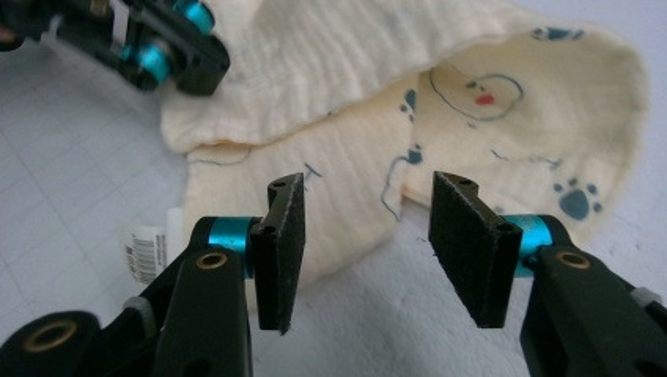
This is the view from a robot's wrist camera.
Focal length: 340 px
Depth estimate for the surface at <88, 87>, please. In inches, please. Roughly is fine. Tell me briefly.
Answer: About 7 in.
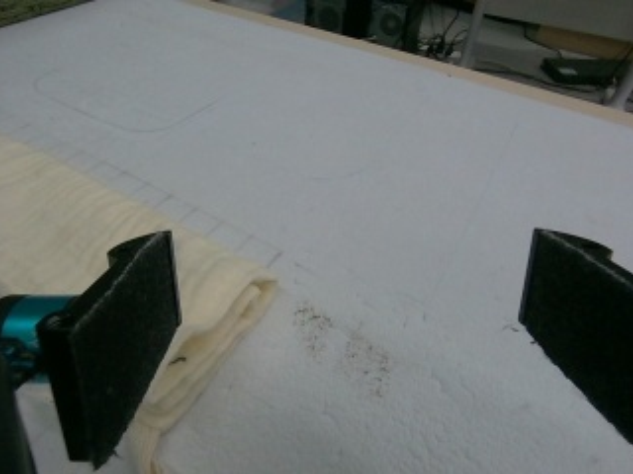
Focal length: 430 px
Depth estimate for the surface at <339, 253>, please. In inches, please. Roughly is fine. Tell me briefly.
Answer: About 9 in.
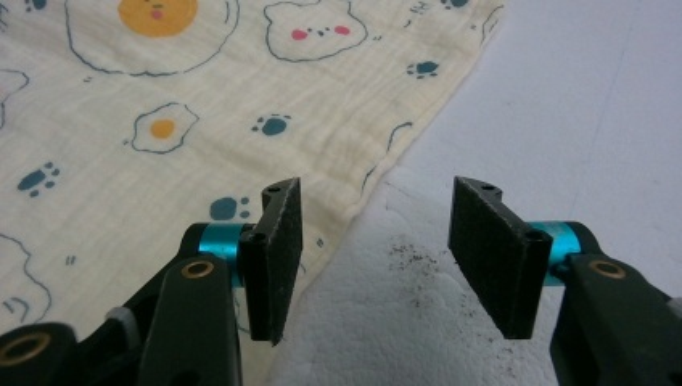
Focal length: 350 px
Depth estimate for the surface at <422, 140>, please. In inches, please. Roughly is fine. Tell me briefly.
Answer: About 6 in.
